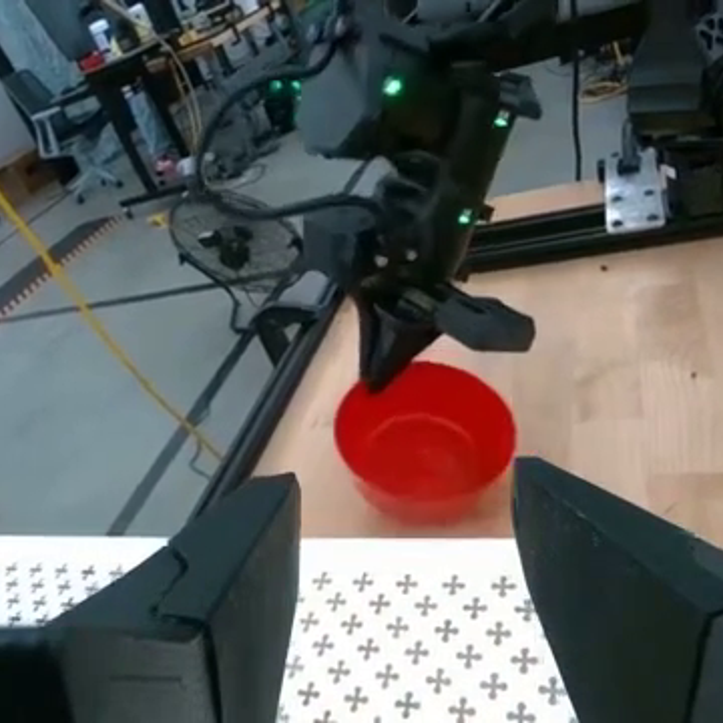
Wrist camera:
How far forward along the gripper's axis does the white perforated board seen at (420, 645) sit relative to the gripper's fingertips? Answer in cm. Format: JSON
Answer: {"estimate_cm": 6}
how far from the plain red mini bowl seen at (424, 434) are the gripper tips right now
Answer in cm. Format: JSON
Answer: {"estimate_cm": 35}
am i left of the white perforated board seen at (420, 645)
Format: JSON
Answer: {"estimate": true}
